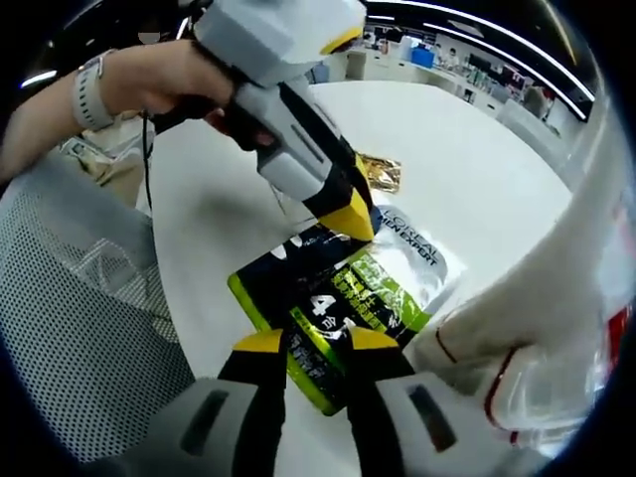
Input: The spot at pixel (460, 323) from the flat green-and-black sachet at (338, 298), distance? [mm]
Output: 79
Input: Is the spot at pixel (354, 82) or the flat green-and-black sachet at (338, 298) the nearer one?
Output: flat green-and-black sachet at (338, 298)
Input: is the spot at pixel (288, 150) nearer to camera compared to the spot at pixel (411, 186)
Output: Yes
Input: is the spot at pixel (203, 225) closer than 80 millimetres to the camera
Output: No
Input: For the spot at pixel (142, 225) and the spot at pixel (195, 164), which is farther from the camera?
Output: spot at pixel (195, 164)
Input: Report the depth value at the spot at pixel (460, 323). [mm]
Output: 74
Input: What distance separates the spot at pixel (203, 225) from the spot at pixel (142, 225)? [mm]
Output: 90
